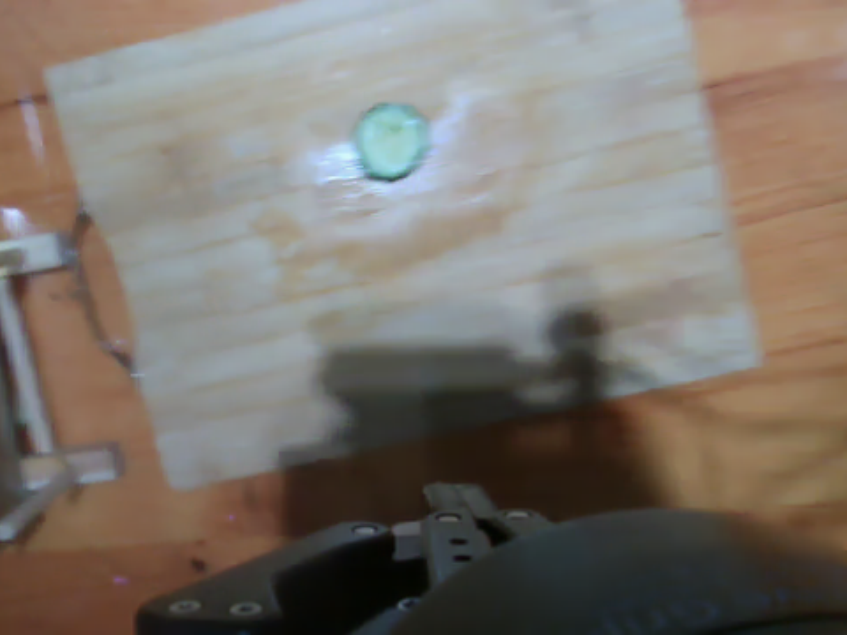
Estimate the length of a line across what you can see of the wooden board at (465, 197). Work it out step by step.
True size ~ 32.0 cm
Edge pixels: (121, 271), (709, 145)
Apparent size = sqrt((709 - 121)**2 + (271 - 145)**2) = 601 px
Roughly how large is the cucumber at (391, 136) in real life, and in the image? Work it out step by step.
True size ~ 3.8 cm
Edge pixels: (391, 104), (391, 180)
Apparent size = 180 - 104 = 76 px
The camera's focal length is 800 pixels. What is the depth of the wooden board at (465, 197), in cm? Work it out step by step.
Distance = focal length * true size / apparent size = 800 * 32.0 / 601 = 42.6 cm
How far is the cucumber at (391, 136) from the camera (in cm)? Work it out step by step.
Distance = focal length * true size / apparent size = 800 * 3.8 / 76 = 40.0 cm
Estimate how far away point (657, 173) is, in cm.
42.1
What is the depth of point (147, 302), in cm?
44.2
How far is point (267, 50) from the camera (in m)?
0.421
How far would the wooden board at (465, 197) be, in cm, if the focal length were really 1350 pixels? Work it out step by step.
Distance = focal length * true size / apparent size = 1350 * 32.0 / 601 = 71.9 cm
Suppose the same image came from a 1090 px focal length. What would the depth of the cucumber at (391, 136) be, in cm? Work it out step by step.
Distance = focal length * true size / apparent size = 1090 * 3.8 / 76 = 54.5 cm
